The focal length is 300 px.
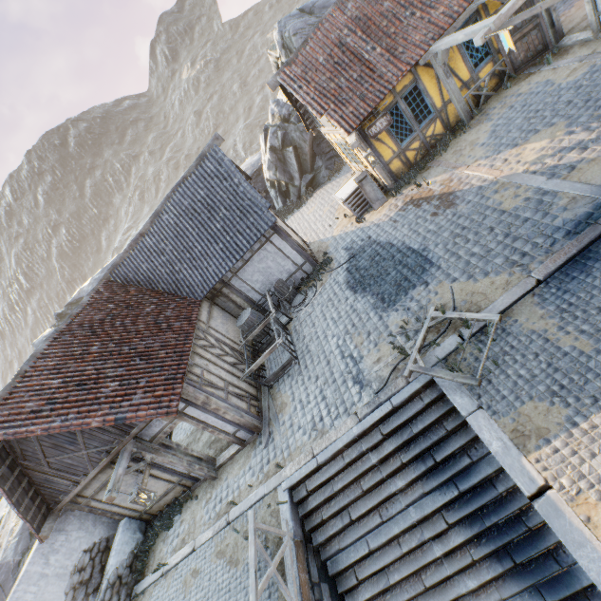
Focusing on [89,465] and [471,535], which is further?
[89,465]

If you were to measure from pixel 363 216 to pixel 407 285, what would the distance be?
529cm

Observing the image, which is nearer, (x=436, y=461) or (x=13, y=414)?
(x=436, y=461)

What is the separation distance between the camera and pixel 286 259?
12.4 metres

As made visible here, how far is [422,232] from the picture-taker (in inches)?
366

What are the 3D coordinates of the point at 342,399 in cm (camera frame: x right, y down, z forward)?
(106, 250, 772)

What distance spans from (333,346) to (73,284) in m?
90.6

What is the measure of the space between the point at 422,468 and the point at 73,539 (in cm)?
1049

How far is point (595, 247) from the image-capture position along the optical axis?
554cm

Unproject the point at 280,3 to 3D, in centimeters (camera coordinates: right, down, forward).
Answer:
(-467, -6979, 7097)

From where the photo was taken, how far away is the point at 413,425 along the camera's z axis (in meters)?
6.38

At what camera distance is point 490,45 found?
10.2 meters

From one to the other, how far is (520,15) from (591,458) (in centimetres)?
989

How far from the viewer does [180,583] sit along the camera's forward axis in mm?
8007

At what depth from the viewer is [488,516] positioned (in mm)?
5559

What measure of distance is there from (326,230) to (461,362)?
9933 mm

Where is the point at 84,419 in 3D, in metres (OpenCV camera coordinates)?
(-4.85, 2.67, 6.88)

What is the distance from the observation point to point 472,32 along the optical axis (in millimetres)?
7938

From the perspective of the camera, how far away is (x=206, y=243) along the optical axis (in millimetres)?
11538

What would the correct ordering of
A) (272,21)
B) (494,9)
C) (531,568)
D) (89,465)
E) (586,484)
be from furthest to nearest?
(272,21) > (494,9) > (89,465) > (531,568) > (586,484)

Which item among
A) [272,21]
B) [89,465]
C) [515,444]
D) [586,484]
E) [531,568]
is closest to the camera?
[586,484]

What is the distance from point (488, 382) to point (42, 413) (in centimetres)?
953

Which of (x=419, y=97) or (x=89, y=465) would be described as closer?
(x=89, y=465)
